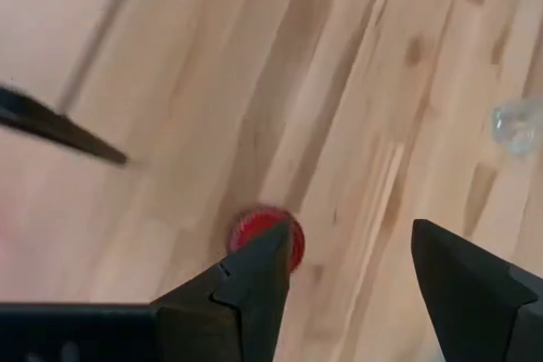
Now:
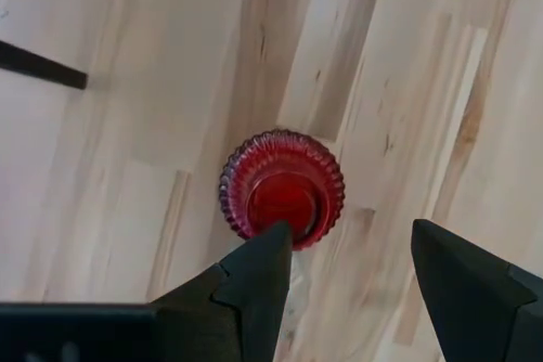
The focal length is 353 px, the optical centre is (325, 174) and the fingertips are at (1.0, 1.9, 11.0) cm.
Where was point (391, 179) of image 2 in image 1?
[337, 244]
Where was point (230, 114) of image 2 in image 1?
[226, 189]
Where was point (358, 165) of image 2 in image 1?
[314, 232]
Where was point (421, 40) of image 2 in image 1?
[360, 149]
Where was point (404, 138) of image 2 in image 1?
[347, 215]
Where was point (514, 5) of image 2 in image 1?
[421, 130]
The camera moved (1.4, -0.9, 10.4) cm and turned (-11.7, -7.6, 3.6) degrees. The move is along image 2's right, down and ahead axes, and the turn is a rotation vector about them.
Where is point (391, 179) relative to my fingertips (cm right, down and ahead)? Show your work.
Same point in image 1: (337, 244)
Lens distortion: small, but the point shifts too little to triangulate reliably
Depth by eye: about 25.9 cm
Right of the camera = (x - centre x) * depth / focal length = (391 - 325) * 25.9 / 353 = 4.8 cm
Down from the camera = (y - centre y) * depth / focal length = (179 - 174) * 25.9 / 353 = 0.4 cm
Offset = (right, down, depth) - fingertips = (4.8, 0.4, 25.9) - (1.0, 1.9, 11.0) = (3.8, -1.5, 14.9) cm
Would closing now pinch that exact spot? no
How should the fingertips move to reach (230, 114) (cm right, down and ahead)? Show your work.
Same point in image 1: (226, 189)
Lens distortion: small
Corrected for the turn = (226, 189) rotated by (11.7, 7.6, -3.6) degrees = (273, 122)
Parallax in x = 273 - 230 = 43 px
Pixels from centre = 273 - 325 = -52 px
Depth = (focal length * move right - pixels from centre * move ahead) / parallax = (353 * 1.4 - (-52) * 10.4) / 43 = (494.2 - (-540.8)) / 43 = 1035 / 43 = 24.1 cm
Right of the camera = (x - centre x) * depth / focal length = (230 - 325) * 24.1 / 353 = -6.5 cm
Down from the camera = (y - centre y) * depth / focal length = (114 - 174) * 24.1 / 353 = -4.1 cm
Offset = (right, down, depth) - fingertips = (-6.5, -4.1, 24.1) - (1.0, 1.9, 11.0) = (-7.5, -6.0, 13.1) cm
Would closing now pinch that exact spot? no
